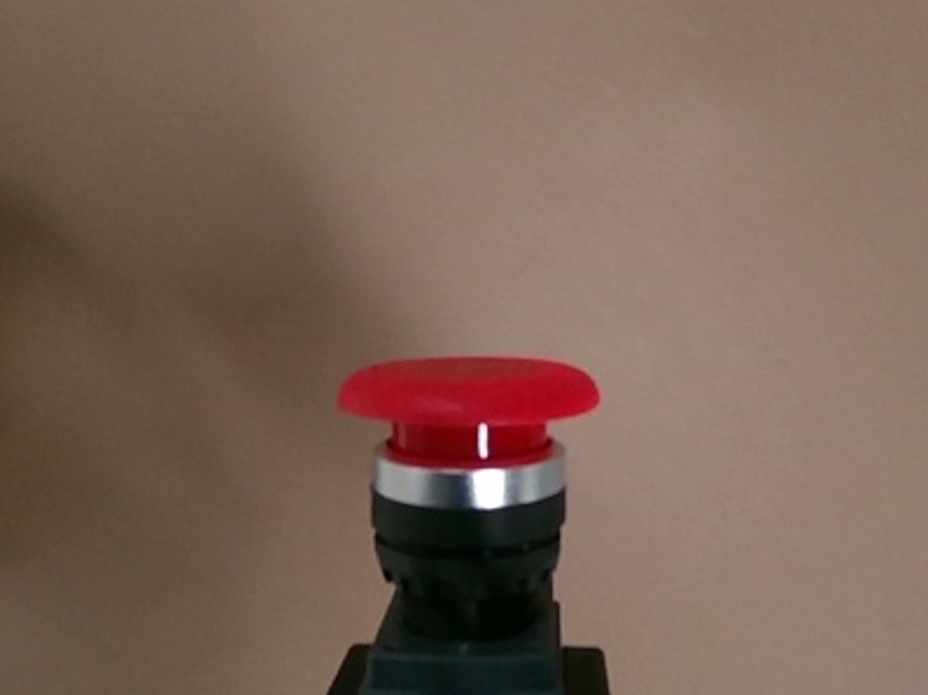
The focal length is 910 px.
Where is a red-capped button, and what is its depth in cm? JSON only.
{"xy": [465, 411], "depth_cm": 12.7}
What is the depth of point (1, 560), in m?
0.373
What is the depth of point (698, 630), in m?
0.404
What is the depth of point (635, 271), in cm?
38.1
